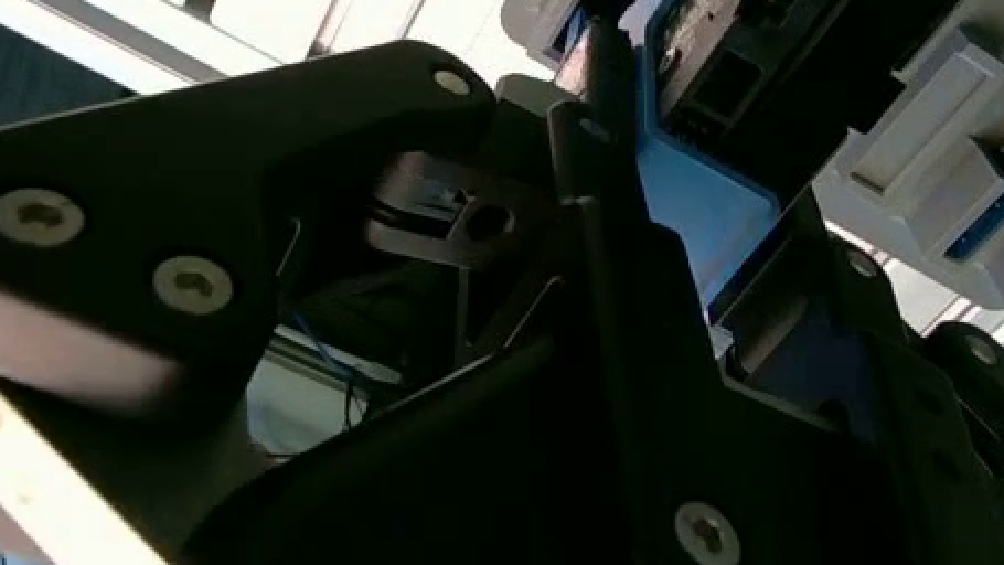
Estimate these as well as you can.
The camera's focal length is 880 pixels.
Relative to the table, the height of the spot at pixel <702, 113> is 152 mm.
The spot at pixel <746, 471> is 206 mm above the table.
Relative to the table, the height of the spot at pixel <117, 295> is 207 mm.
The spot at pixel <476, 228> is 165 mm above the table.
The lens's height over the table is 255 mm.
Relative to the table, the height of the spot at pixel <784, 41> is 153 mm.
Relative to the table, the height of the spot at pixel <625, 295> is 189 mm.
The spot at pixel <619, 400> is 203 mm above the table.
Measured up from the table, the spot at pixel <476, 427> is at 205 mm.
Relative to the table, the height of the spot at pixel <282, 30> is 0 mm.
